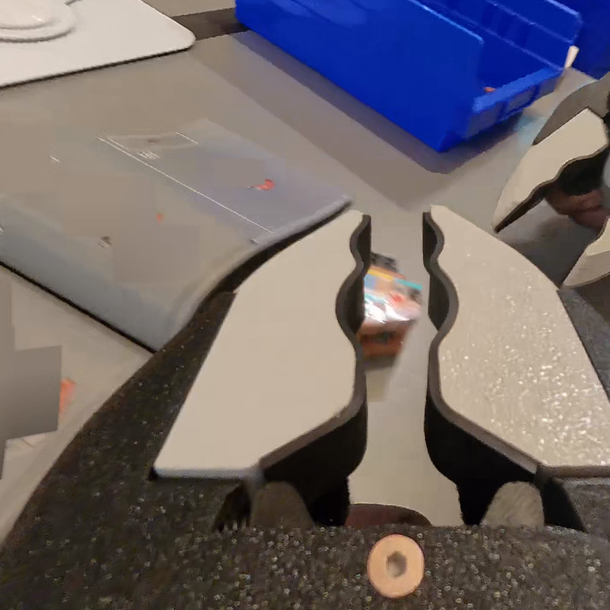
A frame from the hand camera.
Query: How far do you reckon the model at [389, 306] is from point [388, 26]? Answer in a sentence.
Result: The straight-line distance between the model at [389, 306] and point [388, 26] is 0.247m.
Query: Tell me the distance from the viewpoint to the model at [389, 306]. Answer in a sentence.
Result: In camera coordinates, the model at [389, 306] has a depth of 0.222m.
Query: What is the distance between the camera and point [535, 152]? Answer in a sentence.
Result: From the lens, point [535, 152] is about 0.242m away.
Query: Is point [274, 353] further away from the camera than point [572, 110]?
Result: No
Query: Point [535, 152] from point [304, 467], distance? Answer in a sentence.
Result: A string stretched from point [535, 152] to point [304, 467] would measure 0.243m.
Query: Which is further into the scene, point [304, 467] or point [139, 354]? Answer in a sentence.
Result: Of the pair point [304, 467] and point [139, 354], the one farther out is point [139, 354].
